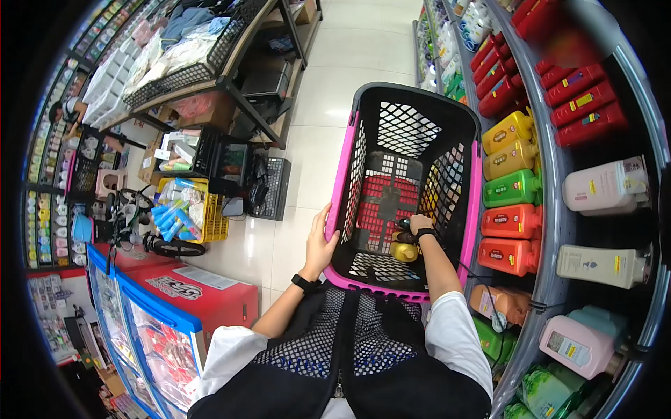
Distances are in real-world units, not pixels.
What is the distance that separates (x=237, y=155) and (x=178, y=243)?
122.7cm

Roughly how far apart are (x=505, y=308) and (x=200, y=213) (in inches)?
59.72

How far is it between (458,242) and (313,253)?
379 mm

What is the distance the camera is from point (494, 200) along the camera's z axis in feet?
1.724

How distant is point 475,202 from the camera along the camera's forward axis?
48.6 cm

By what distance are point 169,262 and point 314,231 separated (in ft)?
4.623

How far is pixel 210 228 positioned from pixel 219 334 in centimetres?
111.4

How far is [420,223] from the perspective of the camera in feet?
2.014

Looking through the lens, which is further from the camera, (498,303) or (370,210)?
(370,210)

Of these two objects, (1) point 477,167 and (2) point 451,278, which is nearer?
(2) point 451,278

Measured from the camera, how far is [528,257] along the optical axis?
0.364m

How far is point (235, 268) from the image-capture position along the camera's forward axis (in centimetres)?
140.8

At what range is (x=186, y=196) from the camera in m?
1.093

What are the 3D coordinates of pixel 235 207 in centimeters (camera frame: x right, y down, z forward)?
(-68.3, -5.4, 116.8)

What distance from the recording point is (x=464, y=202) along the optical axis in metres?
0.533

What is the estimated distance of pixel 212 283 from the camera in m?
1.114

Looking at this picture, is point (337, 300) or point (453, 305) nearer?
point (453, 305)

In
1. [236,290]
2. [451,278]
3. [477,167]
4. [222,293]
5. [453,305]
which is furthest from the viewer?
[236,290]

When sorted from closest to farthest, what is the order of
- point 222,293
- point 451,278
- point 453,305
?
point 453,305
point 451,278
point 222,293

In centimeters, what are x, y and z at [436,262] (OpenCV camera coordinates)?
(19.5, 10.3, 44.0)

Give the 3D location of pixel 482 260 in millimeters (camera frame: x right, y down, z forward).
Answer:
(400, 131, 544)

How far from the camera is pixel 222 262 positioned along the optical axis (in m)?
1.429

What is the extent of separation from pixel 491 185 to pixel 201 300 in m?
1.348
